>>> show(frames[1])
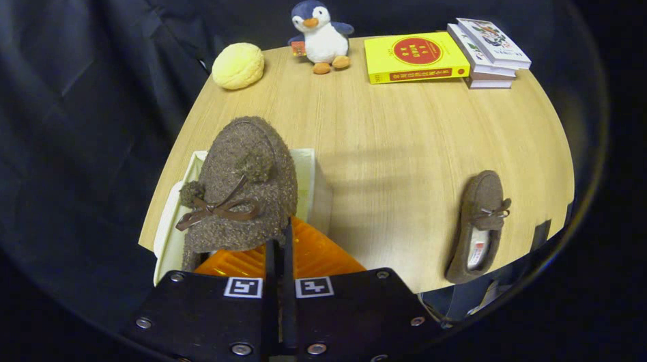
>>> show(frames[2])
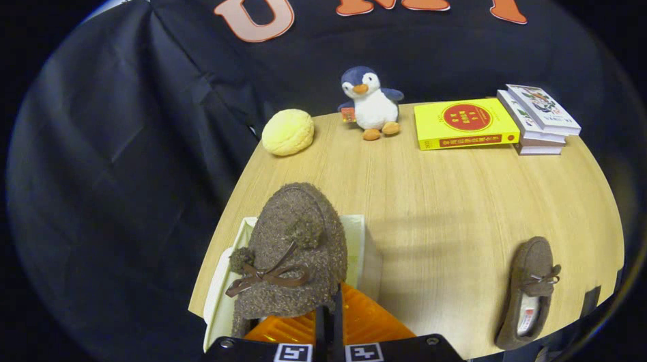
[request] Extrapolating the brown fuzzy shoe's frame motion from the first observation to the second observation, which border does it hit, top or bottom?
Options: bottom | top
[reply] bottom
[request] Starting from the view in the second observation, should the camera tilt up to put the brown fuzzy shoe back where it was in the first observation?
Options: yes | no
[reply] no
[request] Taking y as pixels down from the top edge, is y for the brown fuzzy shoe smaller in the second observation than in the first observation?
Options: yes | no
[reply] no
